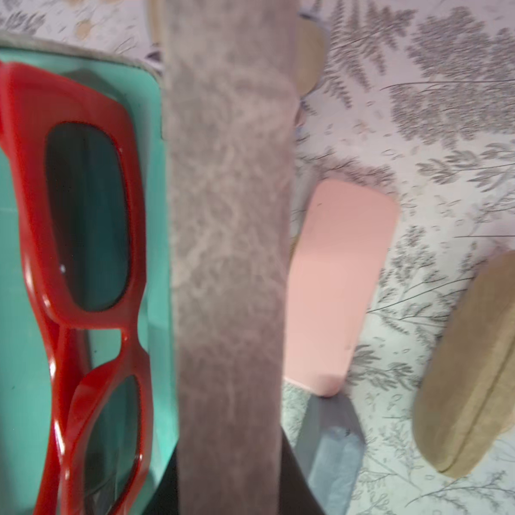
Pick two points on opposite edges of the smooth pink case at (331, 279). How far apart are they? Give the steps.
True size ≈ 16.8 cm
Edges: (298, 385), (361, 186)
Size in the image = √((361 - 298)² + (385 - 186)²) = 209 px
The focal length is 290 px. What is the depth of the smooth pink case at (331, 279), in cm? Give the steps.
Distance from the camera = focal length · true size / size in the image = 290 · 16.8 / 209 = 23.3 cm
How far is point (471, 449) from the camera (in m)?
0.204
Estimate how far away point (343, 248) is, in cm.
24.3
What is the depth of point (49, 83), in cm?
7.8
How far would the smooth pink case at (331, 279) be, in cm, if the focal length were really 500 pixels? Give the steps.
Distance from the camera = focal length · true size / size in the image = 500 · 16.8 / 209 = 40.2 cm
